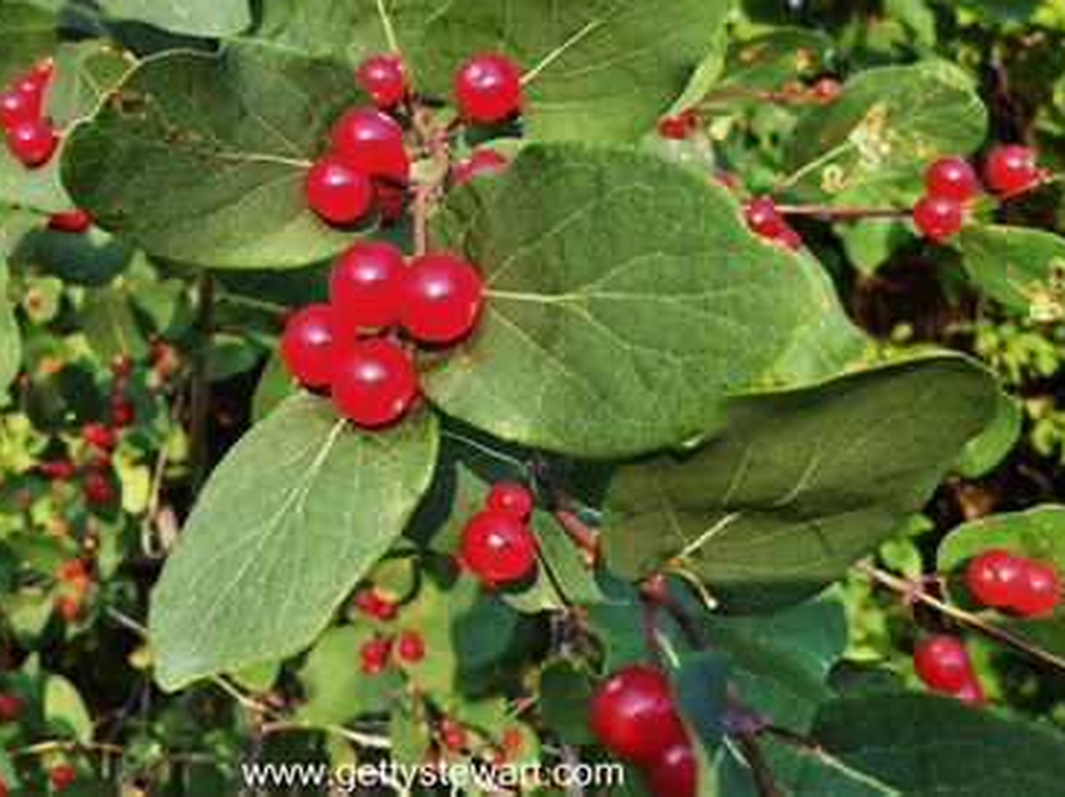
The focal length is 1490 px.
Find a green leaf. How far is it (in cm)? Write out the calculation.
Position in the image: (798, 481)
Edges: (609, 565), (999, 391)
Size in pixels = √((999 - 609)² + (565 - 391)²) = 427 px
True size ≈ 3.5 cm
Depth = focal length · true size / size in pixels = 1490 · 3.5 / 427 = 12.2 cm
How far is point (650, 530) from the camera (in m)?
0.129
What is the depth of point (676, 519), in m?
0.127
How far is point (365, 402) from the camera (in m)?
0.129
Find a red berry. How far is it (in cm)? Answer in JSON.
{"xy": [635, 714], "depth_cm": 12.2}
